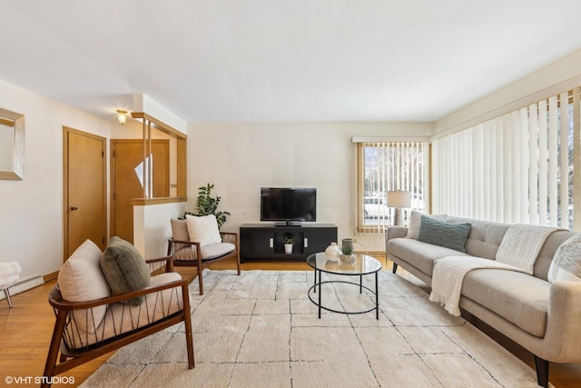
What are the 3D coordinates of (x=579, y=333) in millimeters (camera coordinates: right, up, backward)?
(1578, -763, -1309)

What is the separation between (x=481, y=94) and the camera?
3.11m

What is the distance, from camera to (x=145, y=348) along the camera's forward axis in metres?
1.77

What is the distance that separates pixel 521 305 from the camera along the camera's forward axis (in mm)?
1540

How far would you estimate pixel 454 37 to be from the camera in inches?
77.0

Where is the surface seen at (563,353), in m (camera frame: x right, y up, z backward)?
(1.51, -0.88, -1.33)

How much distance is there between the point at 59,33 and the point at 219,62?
1.21 m

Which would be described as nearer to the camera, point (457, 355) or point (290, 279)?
point (457, 355)

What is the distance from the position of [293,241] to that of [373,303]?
186cm

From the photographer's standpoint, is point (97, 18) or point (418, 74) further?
point (418, 74)

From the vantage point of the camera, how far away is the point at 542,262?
6.61 feet

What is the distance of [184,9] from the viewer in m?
1.66

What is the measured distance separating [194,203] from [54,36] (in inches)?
112

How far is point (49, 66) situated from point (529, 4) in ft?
13.4

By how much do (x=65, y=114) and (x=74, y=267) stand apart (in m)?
3.35

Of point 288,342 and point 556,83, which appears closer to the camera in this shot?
point 288,342

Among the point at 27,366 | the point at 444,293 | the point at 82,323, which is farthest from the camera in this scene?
the point at 444,293

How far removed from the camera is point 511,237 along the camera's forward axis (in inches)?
91.6

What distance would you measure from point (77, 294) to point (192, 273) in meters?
2.20

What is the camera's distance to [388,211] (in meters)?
4.35

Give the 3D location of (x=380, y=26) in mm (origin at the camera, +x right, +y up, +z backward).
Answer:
(687, 1271, -1824)

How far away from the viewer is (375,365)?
5.20 feet

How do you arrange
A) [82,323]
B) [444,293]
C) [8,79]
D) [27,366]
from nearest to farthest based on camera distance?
[82,323], [27,366], [444,293], [8,79]
